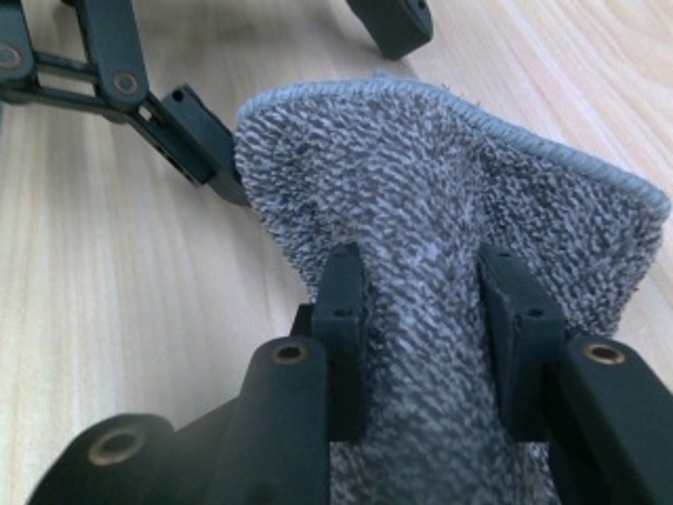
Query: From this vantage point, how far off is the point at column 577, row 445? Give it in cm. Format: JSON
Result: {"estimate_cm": 5.9}
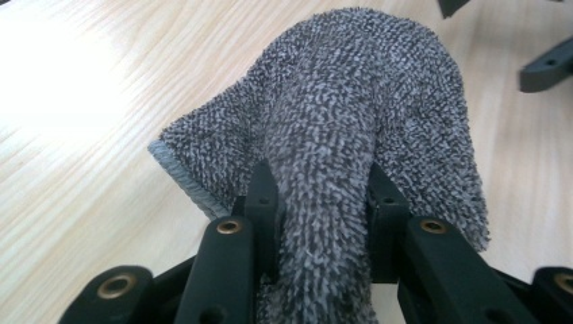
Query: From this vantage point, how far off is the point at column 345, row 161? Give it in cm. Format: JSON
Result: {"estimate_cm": 8.1}
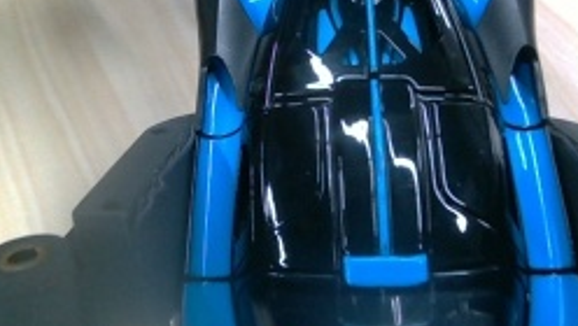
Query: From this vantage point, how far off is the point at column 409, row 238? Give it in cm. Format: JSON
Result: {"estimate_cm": 7.9}
